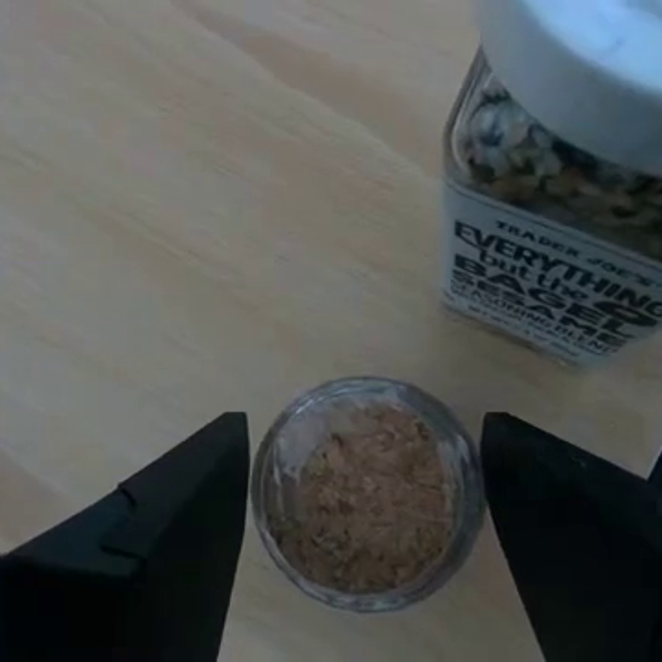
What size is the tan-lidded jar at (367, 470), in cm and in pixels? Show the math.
Physical size ≈ 3.6 cm
Endpoints: (367, 377), (367, 611)
Size in the image = 611 - 377 = 234 px
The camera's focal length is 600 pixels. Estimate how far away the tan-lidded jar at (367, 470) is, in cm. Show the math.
Distance = focal length × physical size / size in the image = 600 × 3.6 / 234 = 9.2 cm
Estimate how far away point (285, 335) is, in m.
0.164
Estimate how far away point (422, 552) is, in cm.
9.0
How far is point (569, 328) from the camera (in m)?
0.114
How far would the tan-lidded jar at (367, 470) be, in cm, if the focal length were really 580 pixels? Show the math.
Distance = focal length × physical size / size in the image = 580 × 3.6 / 234 = 8.9 cm
